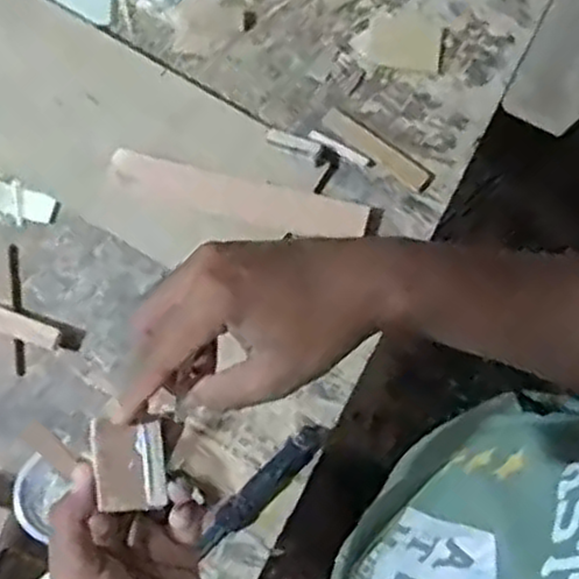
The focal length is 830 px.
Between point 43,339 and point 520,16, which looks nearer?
point 43,339

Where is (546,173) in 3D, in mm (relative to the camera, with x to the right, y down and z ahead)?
(476, -214, 1559)

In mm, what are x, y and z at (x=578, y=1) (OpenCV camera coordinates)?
(279, -276, 827)

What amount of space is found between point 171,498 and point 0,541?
0.272 meters

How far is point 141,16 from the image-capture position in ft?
2.654

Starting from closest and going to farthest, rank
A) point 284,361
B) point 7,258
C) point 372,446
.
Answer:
point 284,361 → point 7,258 → point 372,446

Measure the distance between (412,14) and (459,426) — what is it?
38.9 cm

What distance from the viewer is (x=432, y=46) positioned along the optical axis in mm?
800

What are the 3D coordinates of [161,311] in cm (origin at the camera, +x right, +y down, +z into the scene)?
(-6.1, 1.1, 39.9)

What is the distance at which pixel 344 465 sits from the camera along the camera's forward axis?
1.498 metres

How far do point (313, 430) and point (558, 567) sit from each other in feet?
1.322

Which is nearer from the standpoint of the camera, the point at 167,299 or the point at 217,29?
the point at 167,299

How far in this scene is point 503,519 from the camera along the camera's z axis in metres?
0.388

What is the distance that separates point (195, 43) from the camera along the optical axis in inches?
31.63

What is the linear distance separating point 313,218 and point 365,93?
0.445ft

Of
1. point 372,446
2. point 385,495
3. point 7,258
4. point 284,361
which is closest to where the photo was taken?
point 284,361

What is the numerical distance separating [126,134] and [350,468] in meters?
0.905

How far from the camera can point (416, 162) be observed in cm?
76.9

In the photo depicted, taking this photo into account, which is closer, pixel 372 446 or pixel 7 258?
pixel 7 258

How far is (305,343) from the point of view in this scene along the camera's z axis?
0.389m

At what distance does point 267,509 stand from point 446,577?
314 millimetres

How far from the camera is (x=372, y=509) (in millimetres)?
664

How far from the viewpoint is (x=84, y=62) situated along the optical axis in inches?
30.78
